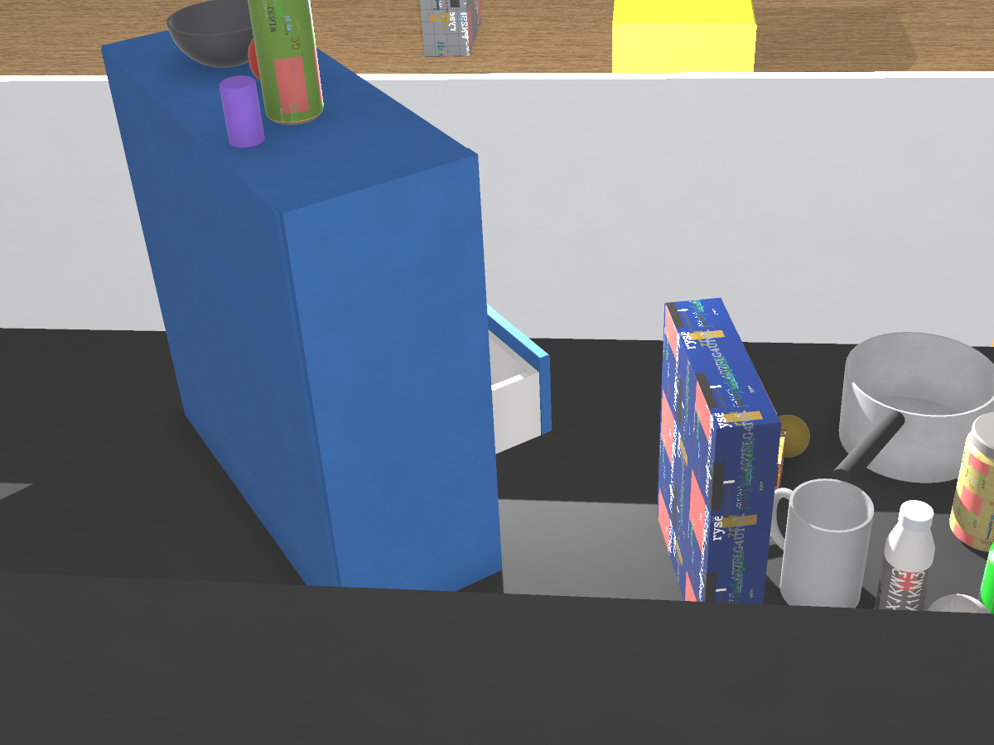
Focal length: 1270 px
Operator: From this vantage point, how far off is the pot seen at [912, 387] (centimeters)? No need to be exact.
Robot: approximately 156 centimetres
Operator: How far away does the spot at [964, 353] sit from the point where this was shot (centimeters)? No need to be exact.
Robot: approximately 150 centimetres
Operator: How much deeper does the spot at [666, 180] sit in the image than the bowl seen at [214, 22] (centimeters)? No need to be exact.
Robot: approximately 32 centimetres
